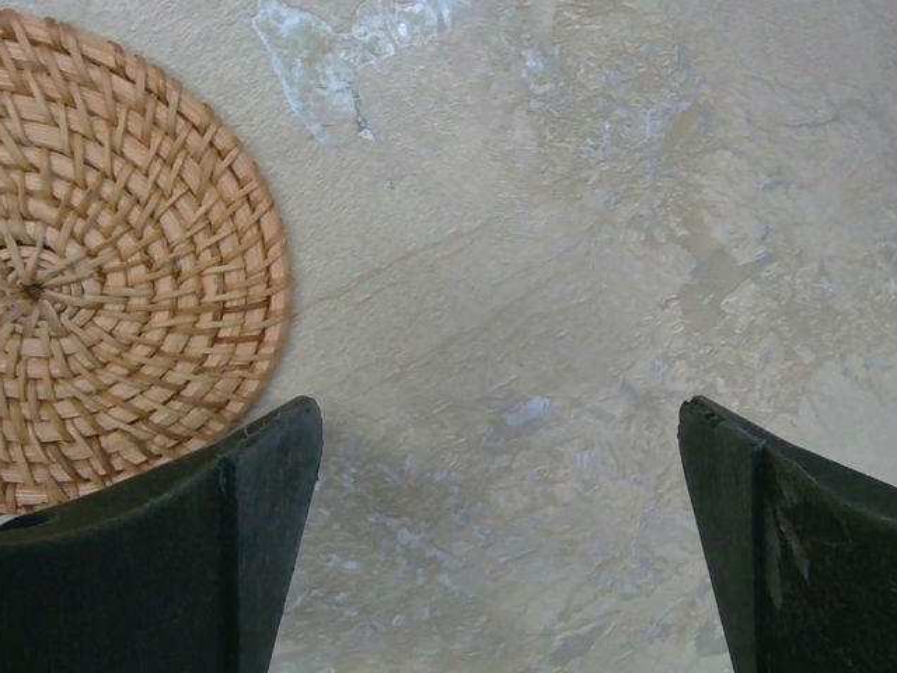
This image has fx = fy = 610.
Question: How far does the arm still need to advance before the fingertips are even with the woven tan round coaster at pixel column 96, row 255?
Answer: 18 millimeters

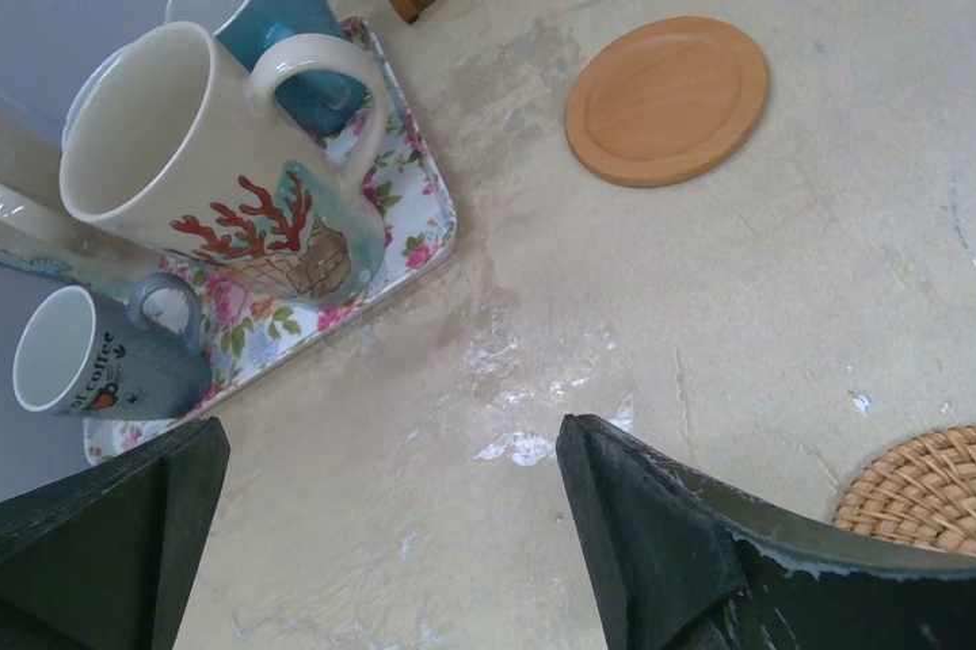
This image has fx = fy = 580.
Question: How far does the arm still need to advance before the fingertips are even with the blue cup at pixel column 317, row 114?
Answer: 258 millimeters

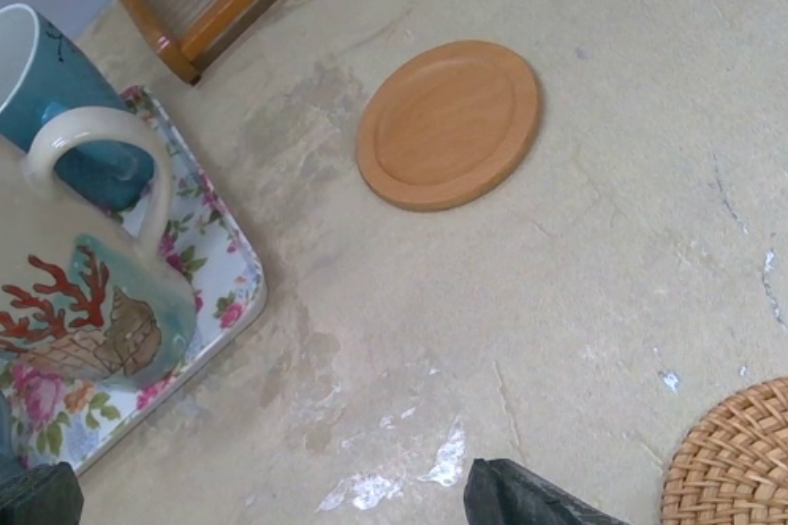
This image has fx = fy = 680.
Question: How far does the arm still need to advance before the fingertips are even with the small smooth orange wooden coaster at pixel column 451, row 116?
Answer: 220 millimeters

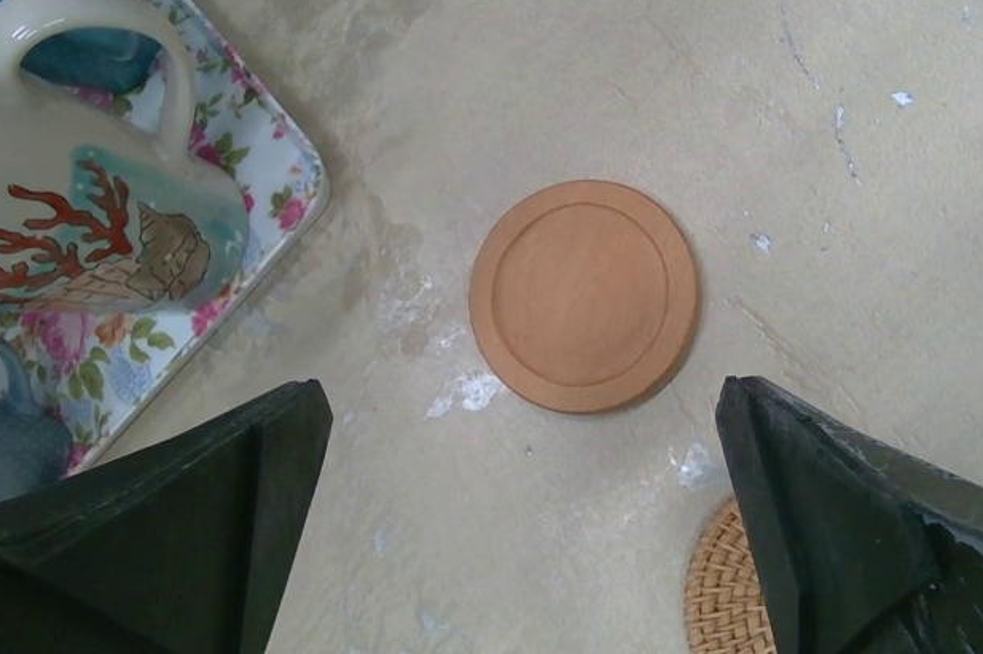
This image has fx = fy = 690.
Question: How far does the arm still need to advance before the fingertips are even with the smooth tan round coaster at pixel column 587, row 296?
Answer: 90 millimeters

